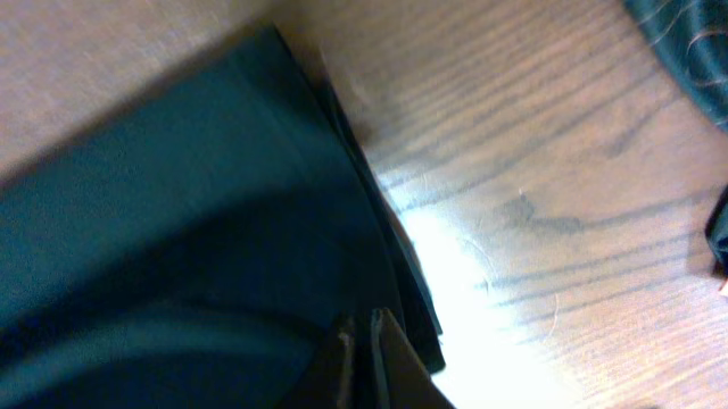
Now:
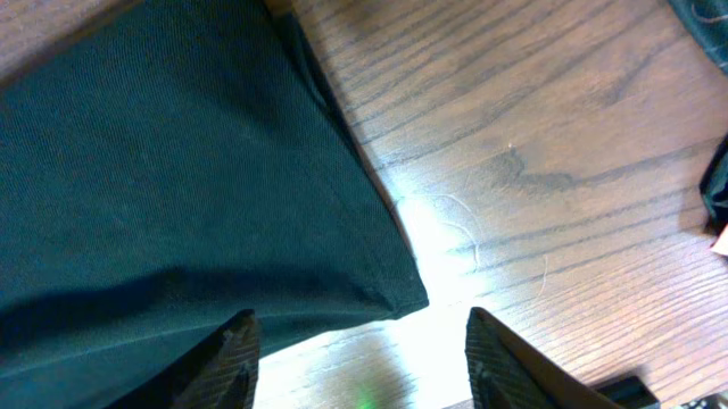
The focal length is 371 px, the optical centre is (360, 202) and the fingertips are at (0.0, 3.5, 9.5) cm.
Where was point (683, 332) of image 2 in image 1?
[698, 374]
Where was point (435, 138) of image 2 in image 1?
[451, 185]
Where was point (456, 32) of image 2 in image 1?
[471, 93]
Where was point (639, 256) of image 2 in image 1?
[649, 297]
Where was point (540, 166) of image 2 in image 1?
[550, 211]
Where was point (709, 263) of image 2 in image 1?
[719, 306]
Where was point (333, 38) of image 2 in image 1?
[361, 99]
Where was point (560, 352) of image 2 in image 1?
[573, 391]
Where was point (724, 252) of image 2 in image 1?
out of view
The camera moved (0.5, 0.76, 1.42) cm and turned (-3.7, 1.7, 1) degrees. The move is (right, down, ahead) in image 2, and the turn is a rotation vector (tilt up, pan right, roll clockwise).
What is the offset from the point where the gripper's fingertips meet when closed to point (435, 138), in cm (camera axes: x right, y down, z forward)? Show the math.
Same point in image 1: (451, 185)
Lens distortion: small
With the camera's turn undone = (451, 185) rotated by (3.7, -1.7, -1) degrees = (439, 160)
Shift in y = 160 - 138 = 22 px
Pixels from centre = 160 - 202 = -42 px
Depth = (focal length · move down - pixels from centre · move ahead) / shift = (371 · 0.76 - (-42) · 1.42) / 22 = (281.96 - (-59.64)) / 22 = 341.6 / 22 = 15.5 cm
Right of the camera = (x - centre x) · depth / focal length = (435 - 360) · 15.5 / 371 = 3.1 cm
Down from the camera = (y - centre y) · depth / focal length = (138 - 202) · 15.5 / 371 = -2.7 cm
Offset = (right, down, depth) - fingertips = (3.1, -2.7, 15.5) - (0.0, 3.5, 9.5) = (3.1, -6.2, 6.0) cm
Between the fingers? no
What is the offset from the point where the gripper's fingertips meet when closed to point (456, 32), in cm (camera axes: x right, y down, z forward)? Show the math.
Same point in image 1: (471, 93)
Lens distortion: small
With the camera's turn undone = (471, 93) rotated by (3.7, -1.7, -1) degrees = (459, 66)
Shift in y = 66 - 32 = 34 px
Pixels from centre = 66 - 202 = -136 px
Depth = (focal length · move down - pixels from centre · move ahead) / shift = (371 · 0.76 - (-136) · 1.42) / 34 = (281.96 - (-193.12)) / 34 = 475.08 / 34 = 14.0 cm
Right of the camera = (x - centre x) · depth / focal length = (456 - 360) · 14.0 / 371 = 3.6 cm
Down from the camera = (y - centre y) · depth / focal length = (32 - 202) · 14.0 / 371 = -6.4 cm
Offset = (right, down, depth) - fingertips = (3.6, -6.4, 14.0) - (0.0, 3.5, 9.5) = (3.6, -9.9, 4.5) cm
Between the fingers? no
